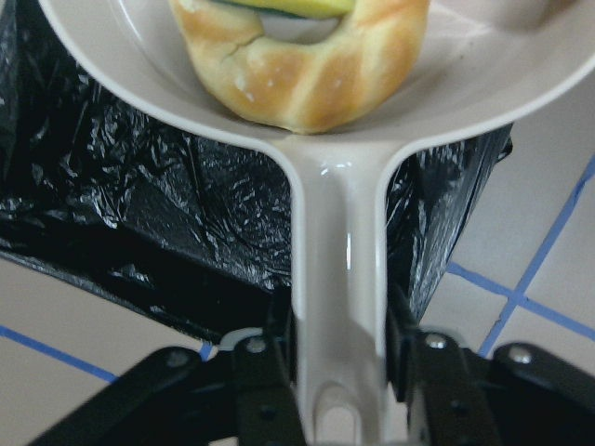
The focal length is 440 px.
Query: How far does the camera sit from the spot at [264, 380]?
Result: 9.5cm from the camera.
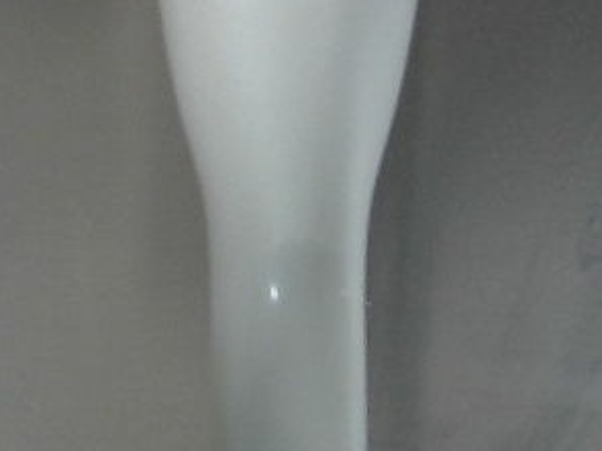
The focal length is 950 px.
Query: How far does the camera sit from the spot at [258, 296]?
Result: 12.1cm from the camera.
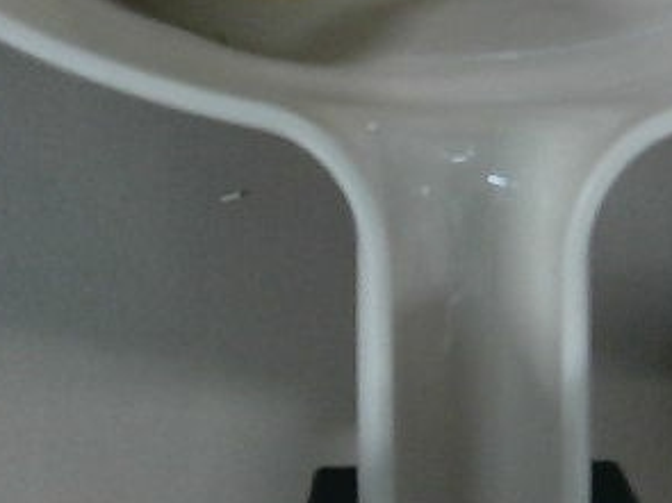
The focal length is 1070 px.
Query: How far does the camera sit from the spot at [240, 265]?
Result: 20.7cm from the camera.
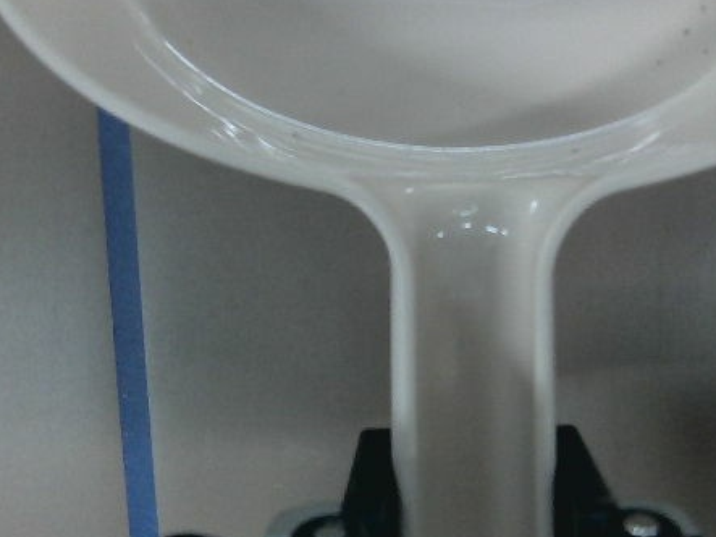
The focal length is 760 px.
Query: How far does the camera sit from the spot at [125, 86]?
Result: 15.6cm from the camera.
